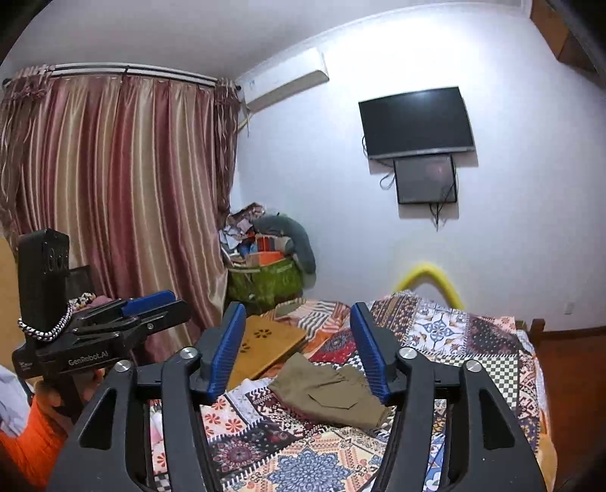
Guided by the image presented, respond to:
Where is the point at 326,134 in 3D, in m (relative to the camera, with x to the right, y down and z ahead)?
(0.230, -0.885, 1.621)

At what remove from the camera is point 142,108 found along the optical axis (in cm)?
130.6

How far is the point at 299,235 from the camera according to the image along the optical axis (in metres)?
1.793

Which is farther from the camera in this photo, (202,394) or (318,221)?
(318,221)

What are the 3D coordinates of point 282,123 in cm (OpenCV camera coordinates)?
(-12.1, -111.6, 183.3)

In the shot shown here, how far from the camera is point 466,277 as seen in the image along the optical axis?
48.23 inches

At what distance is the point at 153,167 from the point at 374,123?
1.607 metres

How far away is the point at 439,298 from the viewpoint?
1347 millimetres

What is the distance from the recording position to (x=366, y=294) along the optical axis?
1.690 metres

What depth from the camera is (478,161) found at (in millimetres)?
1030

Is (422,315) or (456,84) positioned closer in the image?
(422,315)

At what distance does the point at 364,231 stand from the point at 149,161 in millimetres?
1691

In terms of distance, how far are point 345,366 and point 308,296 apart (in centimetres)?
146.0

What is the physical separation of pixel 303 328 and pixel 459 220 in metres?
1.142

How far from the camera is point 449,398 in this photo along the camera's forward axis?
0.213ft

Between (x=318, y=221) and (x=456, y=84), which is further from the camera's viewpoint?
(x=318, y=221)

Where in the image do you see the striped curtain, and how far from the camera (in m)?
(124,197), 1.298 m

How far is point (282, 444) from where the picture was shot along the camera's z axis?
0.356 m
